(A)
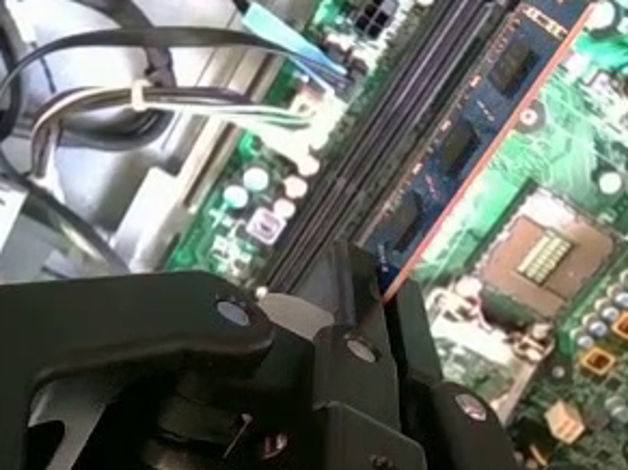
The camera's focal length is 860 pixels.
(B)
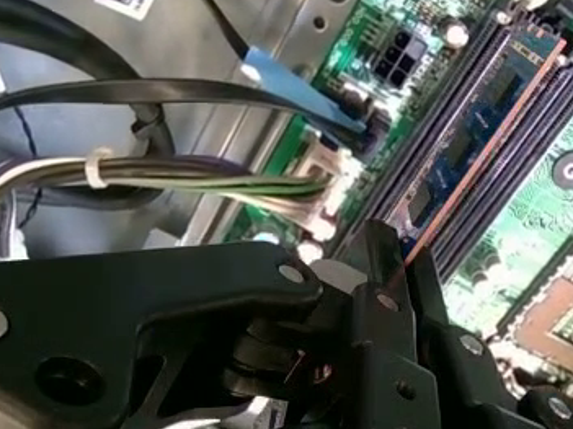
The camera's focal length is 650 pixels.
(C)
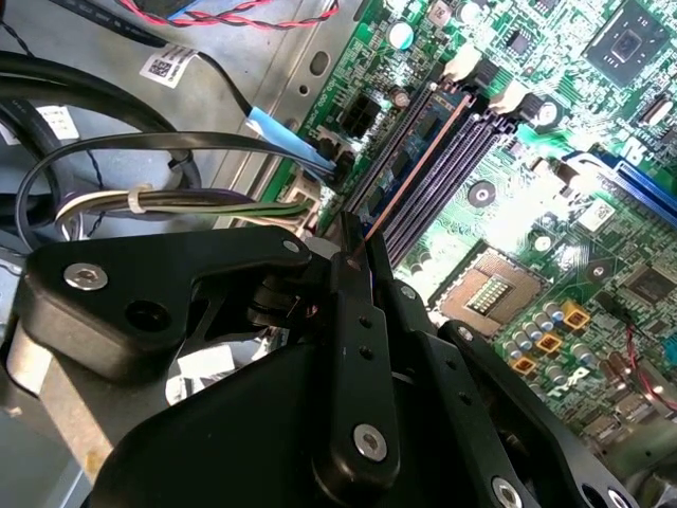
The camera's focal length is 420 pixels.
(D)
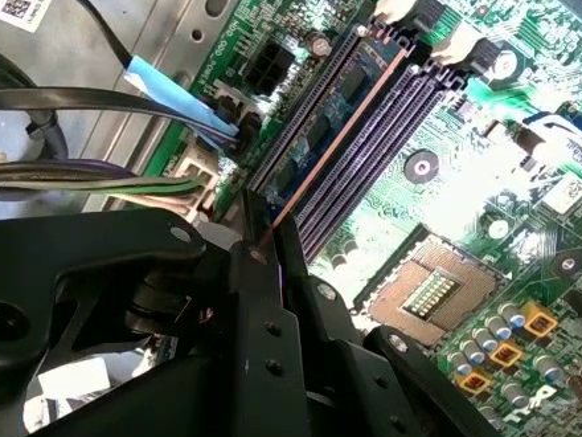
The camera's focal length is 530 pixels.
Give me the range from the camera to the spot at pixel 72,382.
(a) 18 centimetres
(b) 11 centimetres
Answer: (a)
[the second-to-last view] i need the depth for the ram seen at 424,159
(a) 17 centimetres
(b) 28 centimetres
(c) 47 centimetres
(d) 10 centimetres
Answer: (a)
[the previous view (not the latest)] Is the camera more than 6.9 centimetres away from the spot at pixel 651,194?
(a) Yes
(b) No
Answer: (a)
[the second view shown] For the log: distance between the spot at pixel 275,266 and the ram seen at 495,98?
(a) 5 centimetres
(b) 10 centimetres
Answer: (b)
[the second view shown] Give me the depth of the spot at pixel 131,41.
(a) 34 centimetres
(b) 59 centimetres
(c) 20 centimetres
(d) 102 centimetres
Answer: (c)
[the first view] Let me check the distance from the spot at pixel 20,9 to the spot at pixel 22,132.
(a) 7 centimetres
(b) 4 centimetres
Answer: (b)
